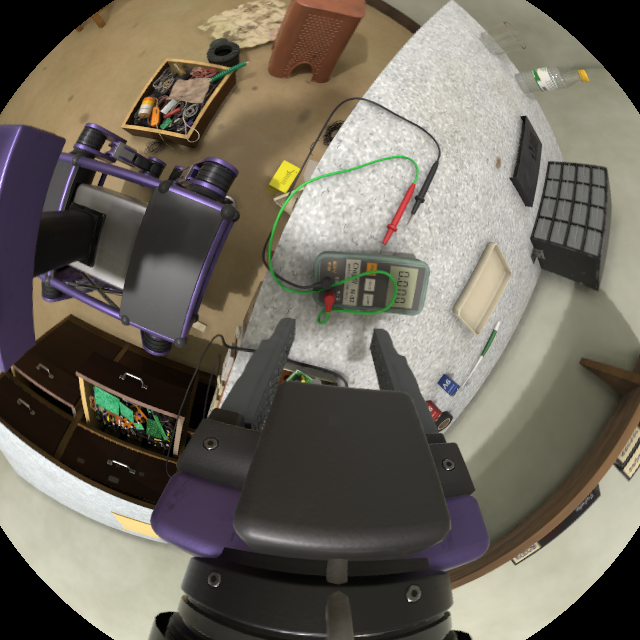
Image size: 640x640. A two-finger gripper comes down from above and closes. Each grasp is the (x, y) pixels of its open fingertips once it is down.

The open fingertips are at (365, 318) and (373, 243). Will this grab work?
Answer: Yes

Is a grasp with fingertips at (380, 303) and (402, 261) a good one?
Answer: No

